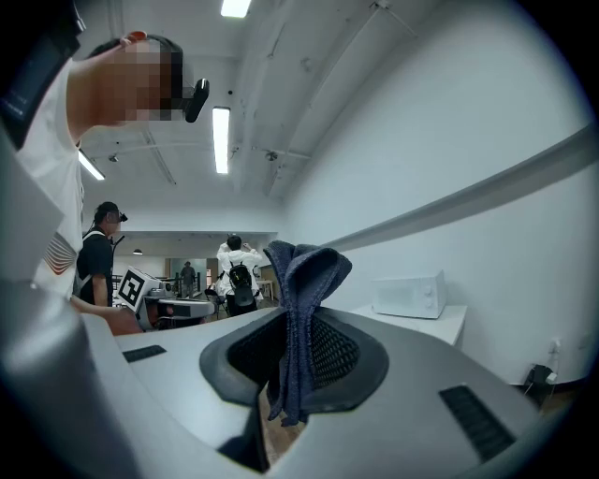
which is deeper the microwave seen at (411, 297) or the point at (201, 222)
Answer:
point at (201, 222)
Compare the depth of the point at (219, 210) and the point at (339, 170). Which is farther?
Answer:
point at (219, 210)
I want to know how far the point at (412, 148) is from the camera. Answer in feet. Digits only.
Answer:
2.8
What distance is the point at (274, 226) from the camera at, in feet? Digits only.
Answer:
11.9
